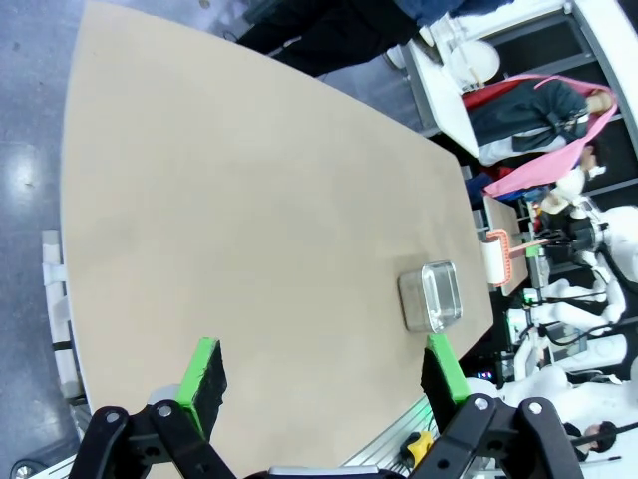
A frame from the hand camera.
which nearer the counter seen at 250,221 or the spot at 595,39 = The counter seen at 250,221
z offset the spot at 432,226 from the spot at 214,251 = 474 mm
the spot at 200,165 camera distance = 372 mm
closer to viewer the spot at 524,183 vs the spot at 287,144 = The spot at 287,144
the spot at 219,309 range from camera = 352 mm
